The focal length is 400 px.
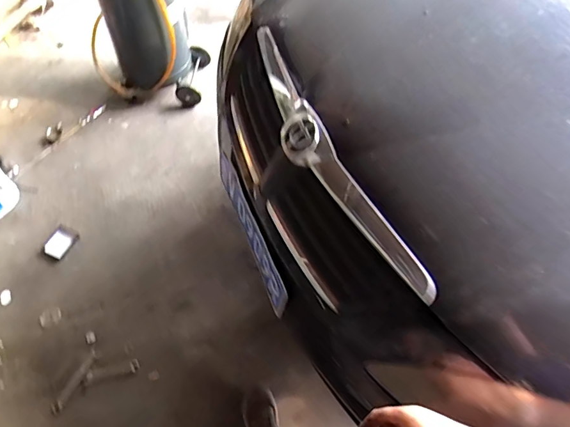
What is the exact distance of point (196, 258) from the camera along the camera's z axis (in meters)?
1.543

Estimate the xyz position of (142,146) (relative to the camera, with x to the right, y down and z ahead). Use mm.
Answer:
(-663, -310, 1804)

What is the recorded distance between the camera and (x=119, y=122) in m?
1.843

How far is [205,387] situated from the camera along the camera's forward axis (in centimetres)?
132.9

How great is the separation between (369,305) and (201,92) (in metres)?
1.634

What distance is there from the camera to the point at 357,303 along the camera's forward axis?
0.705m

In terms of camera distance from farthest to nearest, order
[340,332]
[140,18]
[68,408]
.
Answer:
[140,18] > [68,408] > [340,332]

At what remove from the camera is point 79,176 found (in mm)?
1709

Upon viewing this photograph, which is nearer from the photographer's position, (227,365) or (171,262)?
(227,365)

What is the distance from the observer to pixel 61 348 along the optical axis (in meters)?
1.352

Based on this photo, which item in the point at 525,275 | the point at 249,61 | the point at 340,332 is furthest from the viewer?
the point at 249,61

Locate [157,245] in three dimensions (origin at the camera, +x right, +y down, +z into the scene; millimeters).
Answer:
(-513, 127, 1566)

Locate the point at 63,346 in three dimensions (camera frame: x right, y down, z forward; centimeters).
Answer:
(-78.5, 46.9, 135.7)

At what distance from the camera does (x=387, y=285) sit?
2.164 ft

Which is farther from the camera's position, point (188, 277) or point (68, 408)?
point (188, 277)

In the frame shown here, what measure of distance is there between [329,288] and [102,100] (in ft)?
5.696

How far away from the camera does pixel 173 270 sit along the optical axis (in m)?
1.513

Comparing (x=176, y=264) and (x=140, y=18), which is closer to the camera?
(x=176, y=264)

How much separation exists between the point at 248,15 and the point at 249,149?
15.70 inches

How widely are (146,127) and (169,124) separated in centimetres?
10.8

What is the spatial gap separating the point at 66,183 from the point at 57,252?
356 mm

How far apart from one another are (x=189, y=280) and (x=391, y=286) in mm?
1003

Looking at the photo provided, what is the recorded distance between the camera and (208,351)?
4.480ft
